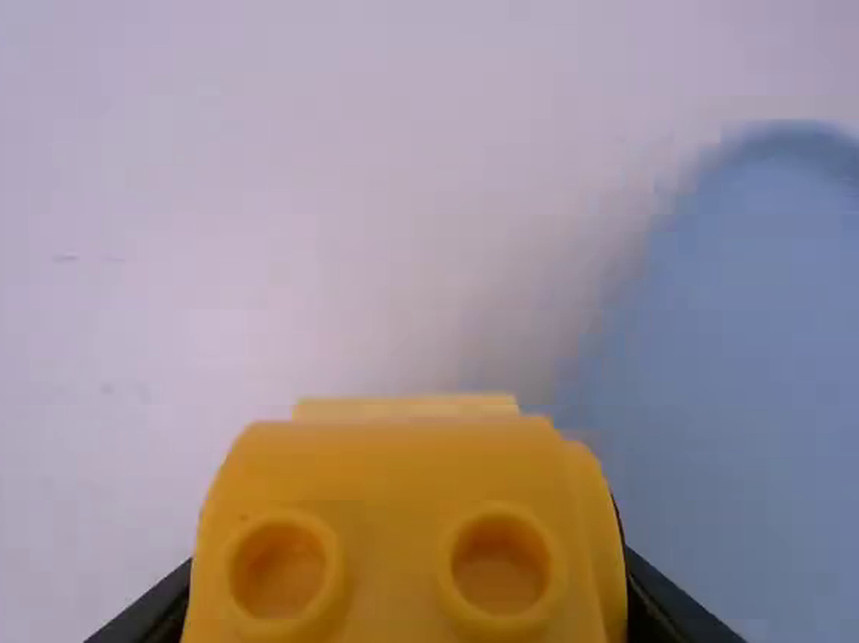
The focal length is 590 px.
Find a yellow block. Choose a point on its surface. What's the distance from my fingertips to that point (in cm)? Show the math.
Where the fingertips would meet: at (417, 578), depth ≈ 9.5 cm
Yellow block: at (398, 642), depth ≈ 5.5 cm
Forward = object depth − fingertip depth = 5.5 − 9.5 = -4.0 cm
Right of the fingertips ≈ -0.2 cm
Down from the fingertips ≈ -0.8 cm
Straight-line distance = √(forward² + right² + down²) = √((-4.0)² + (-0.2)² + (-0.8)²) = 4.1 cm
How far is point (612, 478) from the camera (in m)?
0.15
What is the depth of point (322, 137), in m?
0.16
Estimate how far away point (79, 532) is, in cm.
15.2
